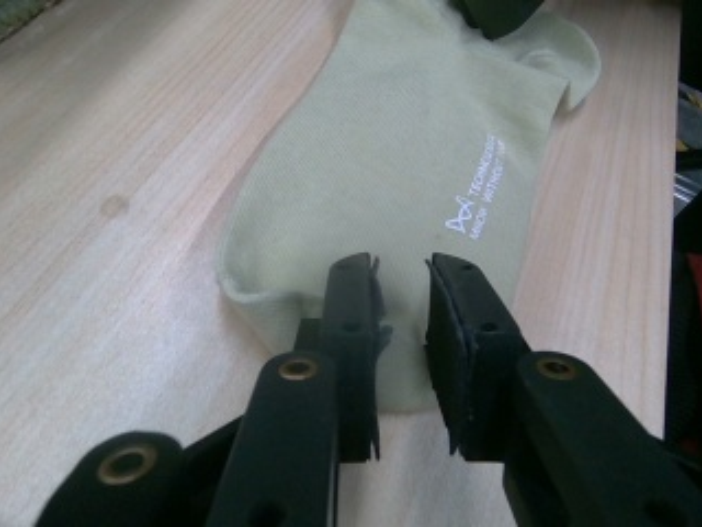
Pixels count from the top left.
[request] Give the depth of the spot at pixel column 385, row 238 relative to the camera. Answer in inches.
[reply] about 4.6 inches
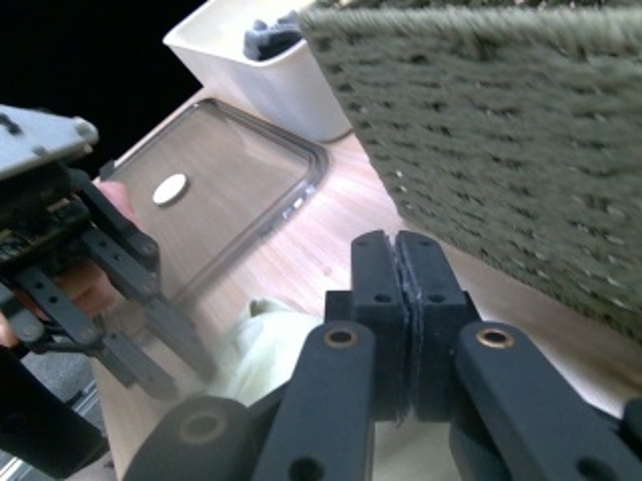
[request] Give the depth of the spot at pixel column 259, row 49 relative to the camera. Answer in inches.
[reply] about 12.6 inches
